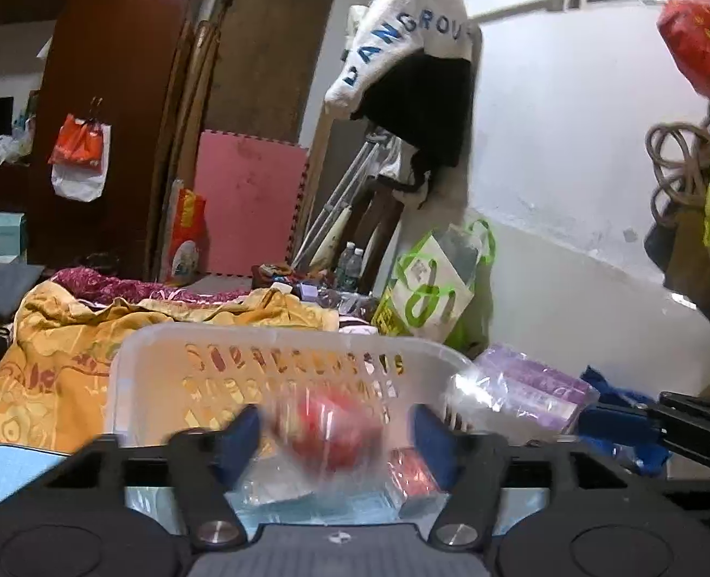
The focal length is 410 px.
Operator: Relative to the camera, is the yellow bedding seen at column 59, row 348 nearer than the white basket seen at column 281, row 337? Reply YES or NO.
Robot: NO
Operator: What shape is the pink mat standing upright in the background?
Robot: Roughly rectangular
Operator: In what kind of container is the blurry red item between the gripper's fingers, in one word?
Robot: Basket
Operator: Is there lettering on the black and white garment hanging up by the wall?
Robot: Yes, there is blue lettering on its white part.
